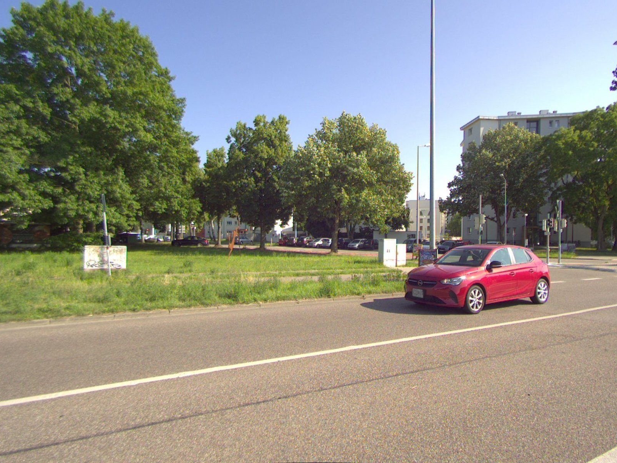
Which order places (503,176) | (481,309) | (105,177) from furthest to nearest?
(503,176)
(105,177)
(481,309)

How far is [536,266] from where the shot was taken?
9.28 meters

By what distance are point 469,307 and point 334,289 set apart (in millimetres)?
3376

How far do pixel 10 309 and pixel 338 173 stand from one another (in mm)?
25293

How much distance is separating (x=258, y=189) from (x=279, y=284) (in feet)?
91.7

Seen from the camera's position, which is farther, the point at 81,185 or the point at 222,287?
the point at 81,185

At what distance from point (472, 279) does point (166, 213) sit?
35233mm

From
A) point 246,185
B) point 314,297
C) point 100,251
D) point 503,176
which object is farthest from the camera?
point 503,176

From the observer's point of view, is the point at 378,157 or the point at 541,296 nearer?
the point at 541,296

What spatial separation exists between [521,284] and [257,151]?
3117 centimetres

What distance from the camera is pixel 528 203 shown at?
59.7 m

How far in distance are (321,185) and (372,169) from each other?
4301 millimetres

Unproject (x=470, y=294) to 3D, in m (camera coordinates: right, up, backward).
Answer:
(3.59, -1.34, -8.31)

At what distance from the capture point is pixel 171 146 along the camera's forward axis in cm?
3404

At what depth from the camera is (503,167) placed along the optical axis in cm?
5191

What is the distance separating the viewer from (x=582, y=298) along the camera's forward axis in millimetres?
9537

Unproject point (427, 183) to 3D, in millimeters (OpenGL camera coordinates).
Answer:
(4178, 1615, -13267)

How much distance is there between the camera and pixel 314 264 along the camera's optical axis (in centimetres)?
2009

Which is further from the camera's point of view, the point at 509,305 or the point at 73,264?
the point at 73,264

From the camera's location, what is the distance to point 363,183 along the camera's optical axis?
3302 centimetres

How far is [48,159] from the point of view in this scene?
2931cm

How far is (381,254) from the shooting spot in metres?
23.0

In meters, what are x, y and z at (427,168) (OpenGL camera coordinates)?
(4.16, 2.10, -13.13)
